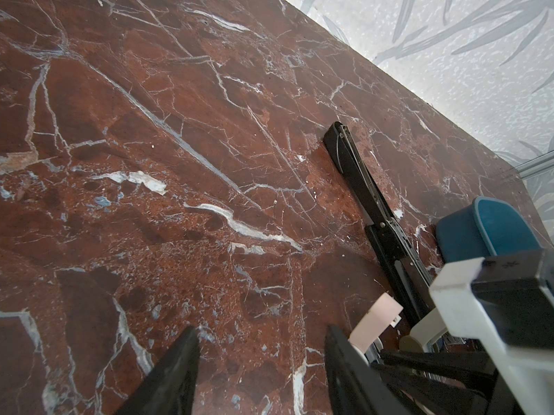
Between the spot at (52, 231) and the spot at (460, 114), the one that lies farther from the camera is the spot at (460, 114).
Of the two, the spot at (74, 118) and the spot at (470, 96), the one nearest the camera is the spot at (74, 118).
The range from the camera to the spot at (509, 93) is 62 cm.
The estimated depth of the spot at (517, 43) from the camera is 53 cm.
The spot at (270, 232) has a depth from the camera of 24 cm.
The vector from the spot at (74, 118) to the spot at (470, 96) has a length of 82 cm.
